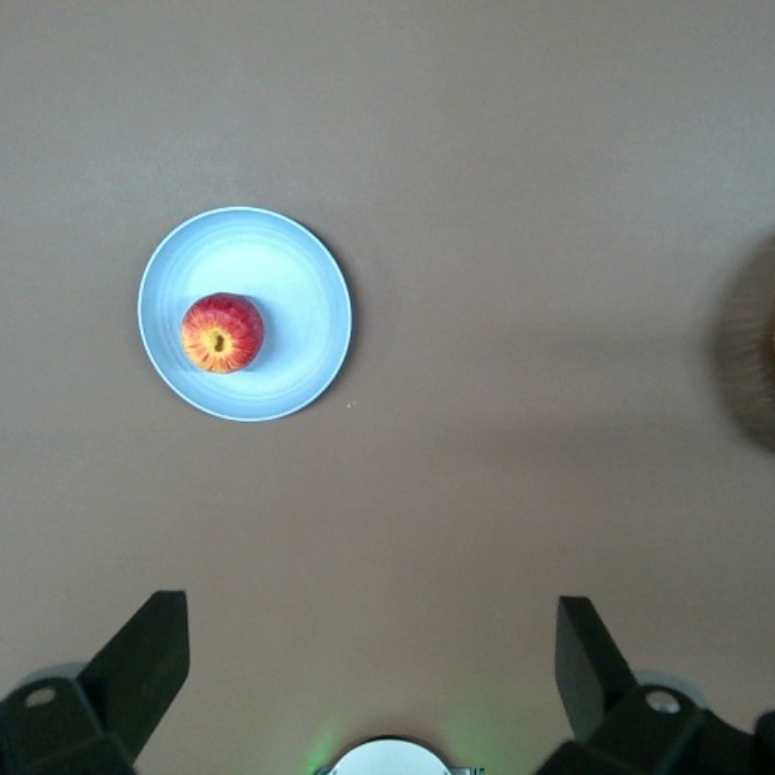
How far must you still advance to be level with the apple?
38.2 centimetres

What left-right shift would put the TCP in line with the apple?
Left 15.4 centimetres

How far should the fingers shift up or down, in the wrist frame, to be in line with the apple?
Up 8.7 centimetres

